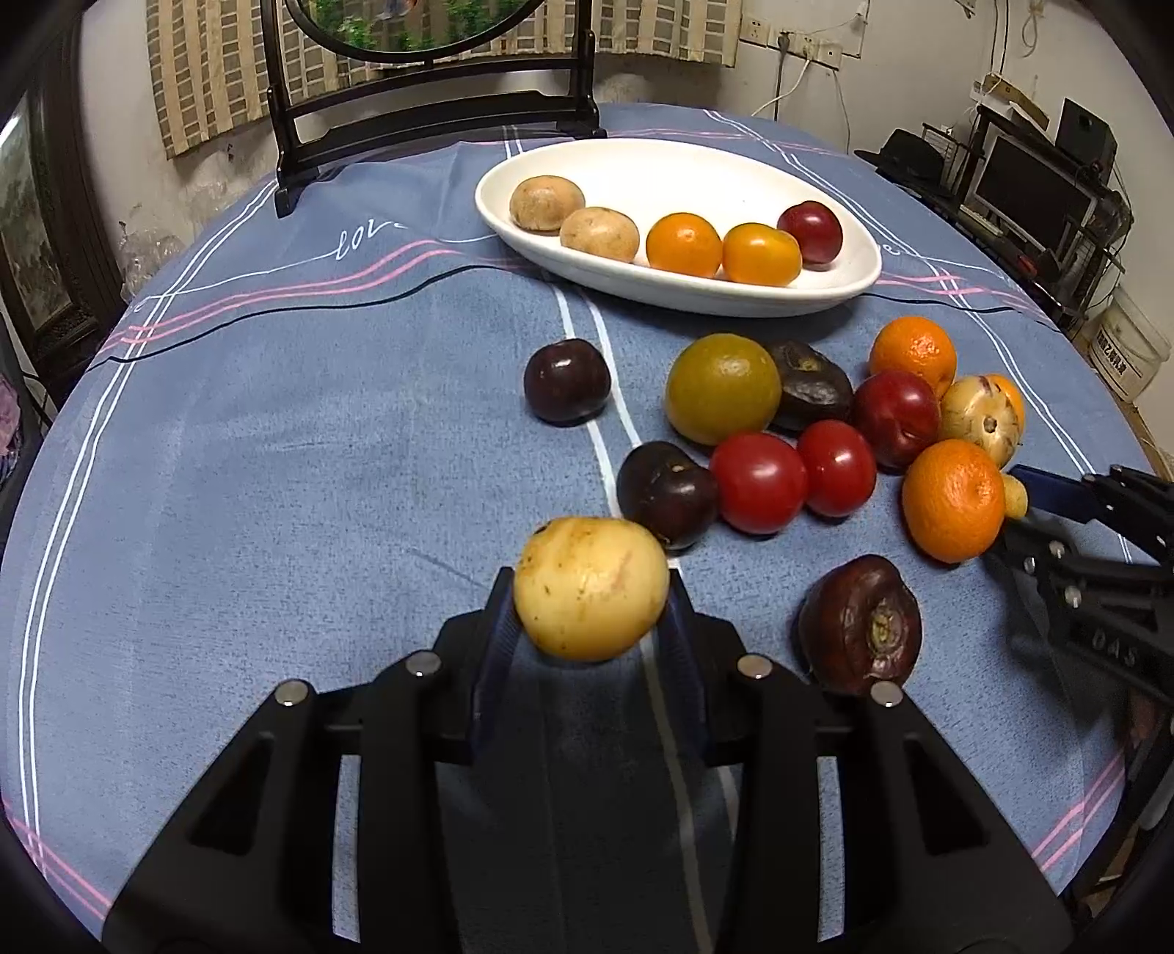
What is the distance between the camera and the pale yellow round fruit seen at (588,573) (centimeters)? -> I'd say 9.7 centimeters.
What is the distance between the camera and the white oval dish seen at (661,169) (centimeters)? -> I'd say 30.7 centimeters.
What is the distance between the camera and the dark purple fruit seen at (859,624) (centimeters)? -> I'd say 10.0 centimeters.
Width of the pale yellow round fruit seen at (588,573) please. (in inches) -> Probably around 1.4 inches.
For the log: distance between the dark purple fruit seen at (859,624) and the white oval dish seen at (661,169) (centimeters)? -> I get 35.1 centimeters.
